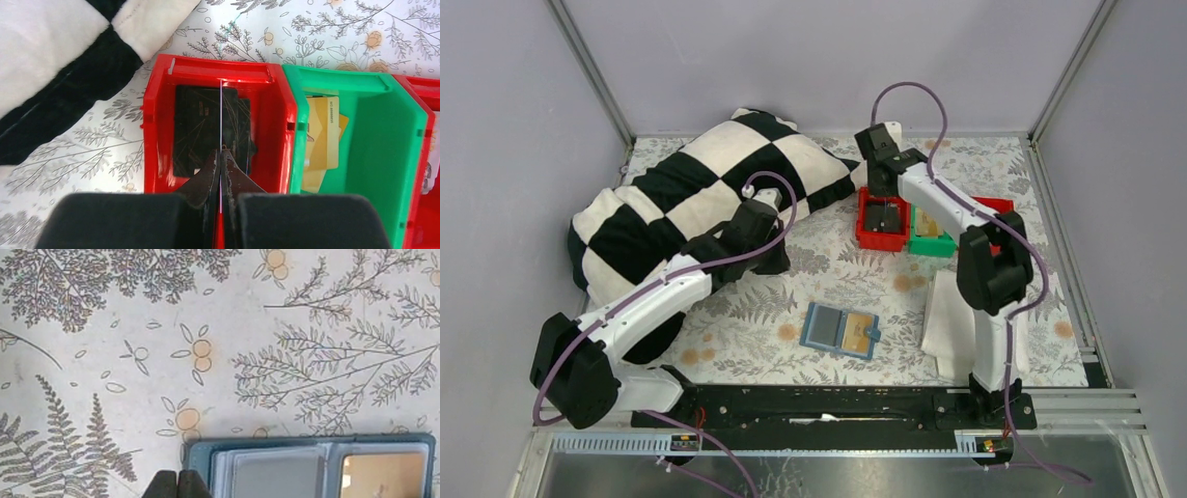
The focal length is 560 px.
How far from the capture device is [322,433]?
31.8cm

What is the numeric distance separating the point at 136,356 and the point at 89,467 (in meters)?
0.059

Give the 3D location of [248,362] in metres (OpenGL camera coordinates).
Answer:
(0.014, 0.005, -0.296)

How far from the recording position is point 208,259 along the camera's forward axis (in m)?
0.281

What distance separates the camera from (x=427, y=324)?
336 mm

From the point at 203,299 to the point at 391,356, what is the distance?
0.394 ft

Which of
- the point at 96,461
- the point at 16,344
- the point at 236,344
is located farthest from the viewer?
the point at 236,344

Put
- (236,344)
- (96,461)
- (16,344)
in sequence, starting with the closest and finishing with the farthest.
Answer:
(16,344) < (96,461) < (236,344)

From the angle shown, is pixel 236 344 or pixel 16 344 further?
pixel 236 344

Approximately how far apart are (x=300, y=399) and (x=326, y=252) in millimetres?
81

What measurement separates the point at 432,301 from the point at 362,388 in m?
0.067

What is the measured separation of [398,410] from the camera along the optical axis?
1.102 feet

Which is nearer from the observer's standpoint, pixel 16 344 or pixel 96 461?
pixel 16 344

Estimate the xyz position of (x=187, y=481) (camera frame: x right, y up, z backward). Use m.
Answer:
(-0.008, -0.026, -0.130)

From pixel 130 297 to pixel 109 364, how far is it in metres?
0.033

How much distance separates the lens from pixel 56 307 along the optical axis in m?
0.256

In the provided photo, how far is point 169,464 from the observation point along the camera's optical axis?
28.6 cm

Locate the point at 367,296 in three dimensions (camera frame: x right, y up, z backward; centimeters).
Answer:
(8.2, 4.3, -31.9)

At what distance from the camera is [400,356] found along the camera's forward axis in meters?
0.332

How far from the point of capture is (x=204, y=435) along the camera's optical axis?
0.291 meters

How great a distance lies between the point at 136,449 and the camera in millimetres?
278

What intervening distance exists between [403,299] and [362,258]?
3.6 cm
